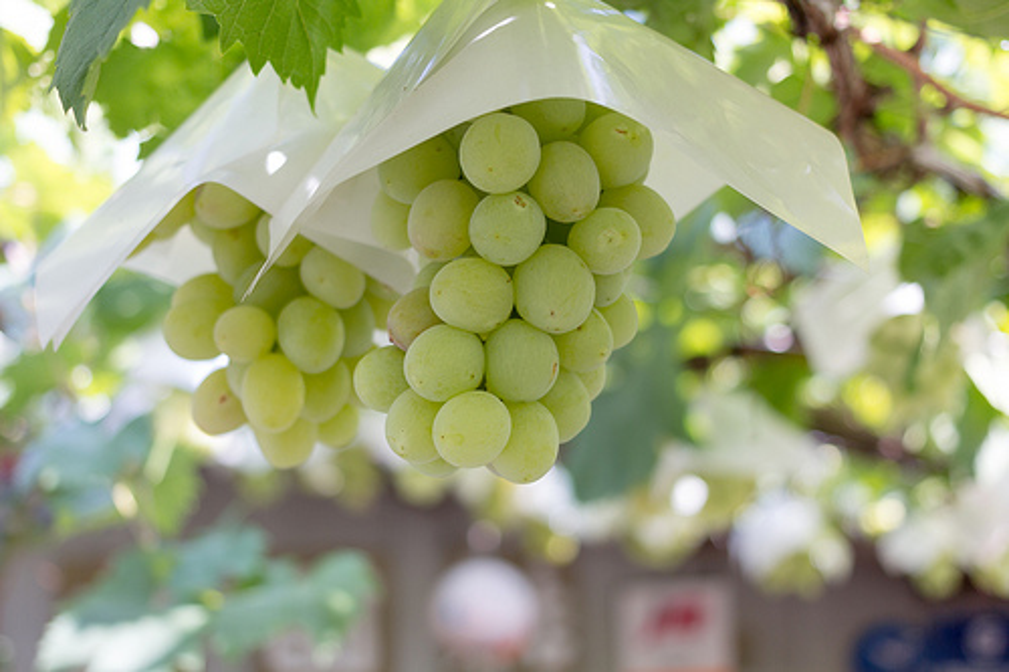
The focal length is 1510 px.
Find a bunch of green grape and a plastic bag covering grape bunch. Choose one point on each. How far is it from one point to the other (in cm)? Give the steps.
Bunch of green grape: at (511, 281), depth ≈ 53.2 cm
Plastic bag covering grape bunch: at (225, 154), depth ≈ 56.0 cm
Difference in the image plane ≈ 11.7 cm
Depth difference = 56.0 - 53.2 = 2.8 cm
Distance = √(difference in the image plane² + depth difference²) = √(11.7² + 2.8²) = 12.0 cm
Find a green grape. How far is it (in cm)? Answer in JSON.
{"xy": [553, 289], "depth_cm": 51.9}
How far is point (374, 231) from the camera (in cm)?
57.4
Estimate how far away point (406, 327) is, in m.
0.54
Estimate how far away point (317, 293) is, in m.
0.60
